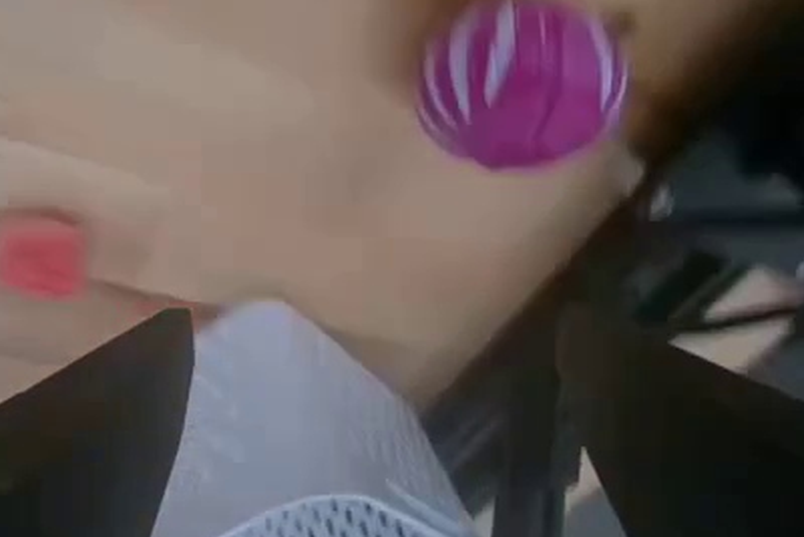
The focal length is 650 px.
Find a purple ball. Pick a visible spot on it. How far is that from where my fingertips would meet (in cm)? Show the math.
Where the fingertips would meet: at (388, 330), depth ≈ 10.9 cm
Purple ball: at (523, 65), depth ≈ 17.1 cm
Ahead = object depth − fingertip depth = 17.1 − 10.9 = 6.2 cm
Right of the fingertips ≈ 4.2 cm
Down from the fingertips ≈ -5.9 cm
Straight-line distance = √(ahead² + right² + down²) = √(6.2² + 4.2² + (-5.9)²) = 9.5 cm
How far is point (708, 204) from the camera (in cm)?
24.7
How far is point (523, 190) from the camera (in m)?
0.251
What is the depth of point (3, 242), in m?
0.198
